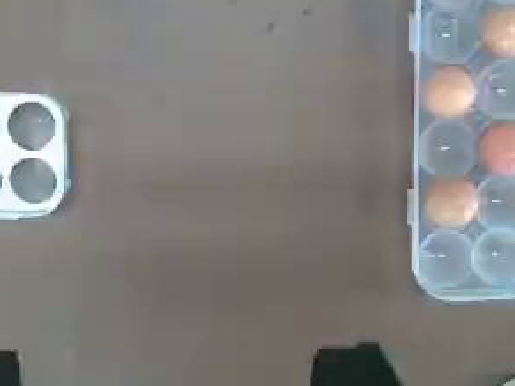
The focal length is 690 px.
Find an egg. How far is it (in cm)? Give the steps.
Pixel: (510, 30)
Opposite edges: (509, 7), (509, 57)
Apparent span = 57 - 7 = 50 px
Physical span ≈ 3.9 cm
Depth = focal length * physical span / apparent span = 690 * 3.9 / 50 = 53.8 cm
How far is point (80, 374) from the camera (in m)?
0.626
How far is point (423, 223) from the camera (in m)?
0.578
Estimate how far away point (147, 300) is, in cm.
61.7
